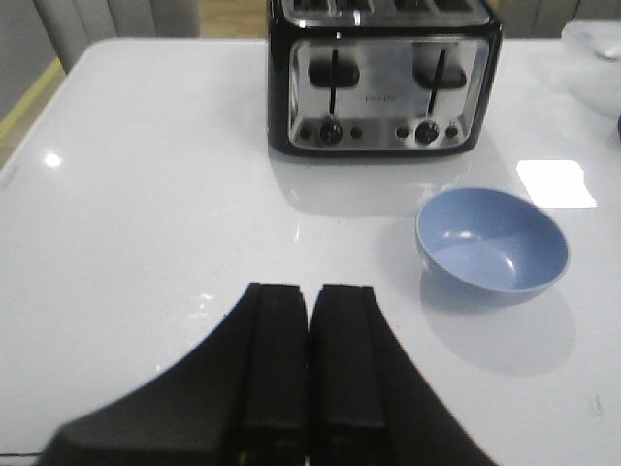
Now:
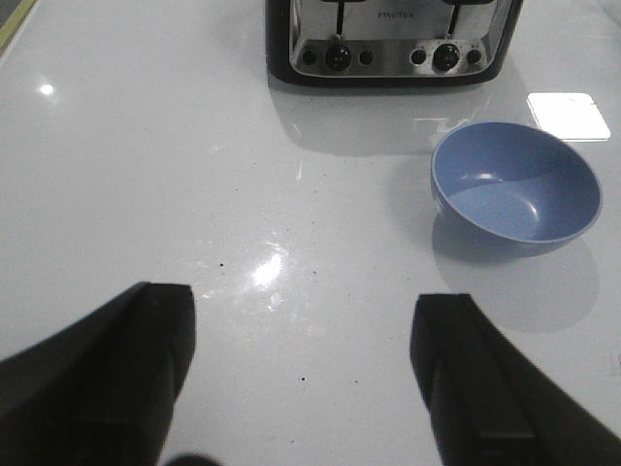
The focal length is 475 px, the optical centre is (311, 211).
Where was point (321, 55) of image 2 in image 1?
[316, 131]
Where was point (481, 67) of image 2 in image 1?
[459, 141]
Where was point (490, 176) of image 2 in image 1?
[470, 235]
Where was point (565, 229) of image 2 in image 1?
[539, 281]
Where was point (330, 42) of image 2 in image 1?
[324, 120]
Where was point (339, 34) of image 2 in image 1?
[331, 113]
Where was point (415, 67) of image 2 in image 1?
[400, 141]
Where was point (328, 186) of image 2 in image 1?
[323, 245]
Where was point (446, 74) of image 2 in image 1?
[428, 146]
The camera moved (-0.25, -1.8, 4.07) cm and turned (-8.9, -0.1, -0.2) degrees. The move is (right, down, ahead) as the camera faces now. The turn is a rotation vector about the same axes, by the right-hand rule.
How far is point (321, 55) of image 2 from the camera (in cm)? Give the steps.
Match in image 1: (316, 131)
Lens distortion: small
Without the rotation = (316, 131) rotated by (8.9, 0.1, 0.2) degrees = (317, 52)
Shift in x = 317 - 321 = -4 px, too small to triangulate
Depth by eye ≈ 50.6 cm
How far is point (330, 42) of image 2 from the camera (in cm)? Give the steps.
Match in image 1: (324, 120)
Lens distortion: small
Without the rotation = (324, 120) rotated by (8.9, 0.1, 0.2) degrees = (326, 41)
Shift in x = 326 - 330 = -4 px, too small to triangulate
Depth by eye ≈ 49.9 cm
